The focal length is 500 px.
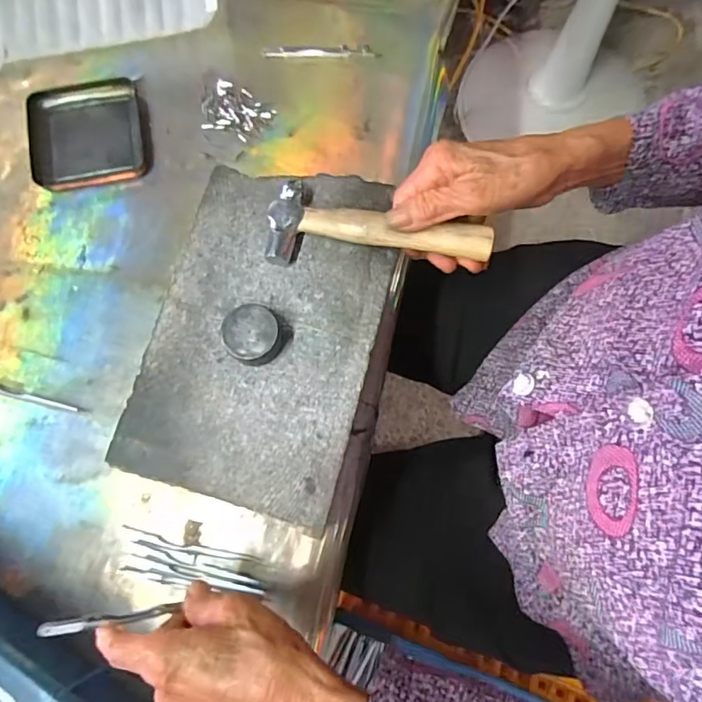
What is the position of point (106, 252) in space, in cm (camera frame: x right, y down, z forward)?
(-21.3, -8.6, 43.6)

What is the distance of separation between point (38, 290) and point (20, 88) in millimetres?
213

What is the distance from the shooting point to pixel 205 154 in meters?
0.46

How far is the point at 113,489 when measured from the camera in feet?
1.27

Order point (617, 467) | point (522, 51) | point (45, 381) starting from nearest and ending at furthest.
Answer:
point (617, 467)
point (45, 381)
point (522, 51)

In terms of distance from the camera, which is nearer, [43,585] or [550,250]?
[43,585]

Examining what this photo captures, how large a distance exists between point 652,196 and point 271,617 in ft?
1.16

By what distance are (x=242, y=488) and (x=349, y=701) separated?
0.441 ft

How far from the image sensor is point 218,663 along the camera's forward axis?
24.4cm

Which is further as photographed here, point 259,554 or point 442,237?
point 259,554

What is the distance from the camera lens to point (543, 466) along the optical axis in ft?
0.95

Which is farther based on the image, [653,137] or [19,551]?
[19,551]

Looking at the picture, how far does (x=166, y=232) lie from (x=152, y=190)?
0.05 metres

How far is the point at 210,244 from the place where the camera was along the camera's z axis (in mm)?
366

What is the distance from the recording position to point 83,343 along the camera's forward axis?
414 mm

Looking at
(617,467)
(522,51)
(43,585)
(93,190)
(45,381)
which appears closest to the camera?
(617,467)

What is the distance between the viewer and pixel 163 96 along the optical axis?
475 mm

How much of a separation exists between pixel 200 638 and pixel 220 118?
1.380 feet

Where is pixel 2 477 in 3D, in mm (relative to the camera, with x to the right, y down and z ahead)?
(-275, 100, 394)

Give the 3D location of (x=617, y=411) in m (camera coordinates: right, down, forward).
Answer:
(0.130, 0.030, 0.244)

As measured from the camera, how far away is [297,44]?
0.47 m

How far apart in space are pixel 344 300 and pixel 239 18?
1.126ft

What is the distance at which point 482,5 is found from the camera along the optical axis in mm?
1134
